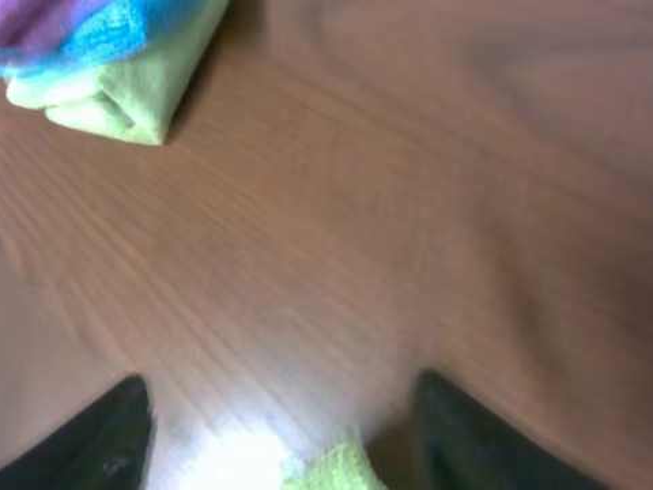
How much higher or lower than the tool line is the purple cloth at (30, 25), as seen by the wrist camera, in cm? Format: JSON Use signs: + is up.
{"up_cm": 8.1}
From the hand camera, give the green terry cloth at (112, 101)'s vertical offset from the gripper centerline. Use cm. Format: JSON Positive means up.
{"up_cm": 3.6}
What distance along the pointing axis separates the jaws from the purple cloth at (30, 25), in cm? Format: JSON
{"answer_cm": 20.1}
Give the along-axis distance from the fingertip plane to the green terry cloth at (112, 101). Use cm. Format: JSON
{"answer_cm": 22.6}
